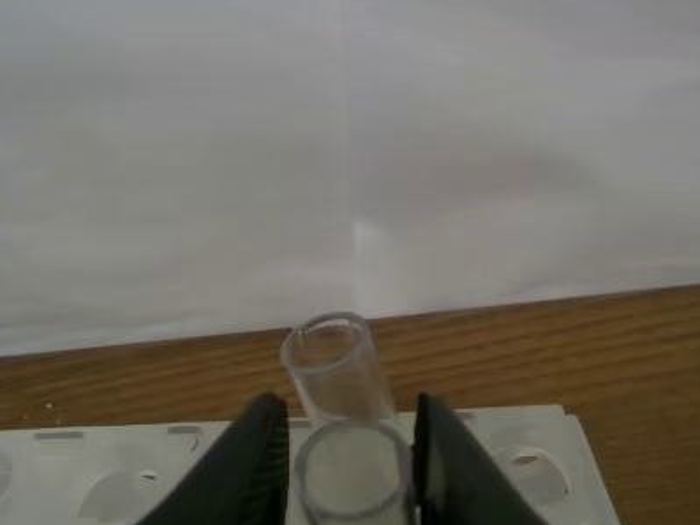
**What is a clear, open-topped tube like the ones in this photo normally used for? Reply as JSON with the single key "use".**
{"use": "holding small samples or liquids"}

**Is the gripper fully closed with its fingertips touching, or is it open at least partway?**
Open at least partway

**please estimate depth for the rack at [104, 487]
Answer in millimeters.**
It's 132 mm away.

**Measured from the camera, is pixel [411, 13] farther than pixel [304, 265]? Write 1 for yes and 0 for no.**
0

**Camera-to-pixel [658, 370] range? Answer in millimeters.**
It's about 259 mm away.

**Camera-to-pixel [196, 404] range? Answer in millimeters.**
Maybe 261 mm.

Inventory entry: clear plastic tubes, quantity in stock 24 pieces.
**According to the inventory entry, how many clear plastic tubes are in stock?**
24 pieces

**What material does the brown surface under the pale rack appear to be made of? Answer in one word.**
Wood

